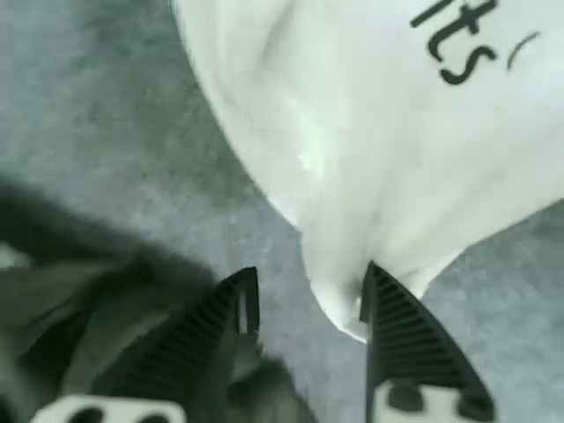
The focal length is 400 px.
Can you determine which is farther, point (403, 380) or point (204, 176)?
point (204, 176)

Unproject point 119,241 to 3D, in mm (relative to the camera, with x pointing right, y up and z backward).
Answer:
(-56, -12, -146)

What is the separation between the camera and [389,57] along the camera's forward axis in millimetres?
122

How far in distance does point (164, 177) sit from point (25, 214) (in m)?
0.049

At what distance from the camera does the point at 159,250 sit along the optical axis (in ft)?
0.487

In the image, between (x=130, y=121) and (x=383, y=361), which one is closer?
(x=383, y=361)

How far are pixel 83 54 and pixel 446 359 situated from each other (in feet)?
0.409

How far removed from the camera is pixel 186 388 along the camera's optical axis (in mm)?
82

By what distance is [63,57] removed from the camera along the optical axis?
4.67 inches

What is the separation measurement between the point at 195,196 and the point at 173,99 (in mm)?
34

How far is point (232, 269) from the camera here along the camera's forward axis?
0.505 ft

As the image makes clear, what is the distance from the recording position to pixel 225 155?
0.134m

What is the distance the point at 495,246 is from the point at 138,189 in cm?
13.1

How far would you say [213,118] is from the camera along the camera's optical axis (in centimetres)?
12.9

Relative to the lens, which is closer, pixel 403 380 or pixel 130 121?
pixel 403 380

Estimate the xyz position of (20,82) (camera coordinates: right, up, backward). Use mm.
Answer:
(-76, 38, -121)

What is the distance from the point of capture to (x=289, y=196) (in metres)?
0.140

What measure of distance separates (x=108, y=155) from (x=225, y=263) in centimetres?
5.6

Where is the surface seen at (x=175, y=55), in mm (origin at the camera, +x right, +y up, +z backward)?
(-29, 46, -119)

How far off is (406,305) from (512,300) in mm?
86

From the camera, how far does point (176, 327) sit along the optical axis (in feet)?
0.330
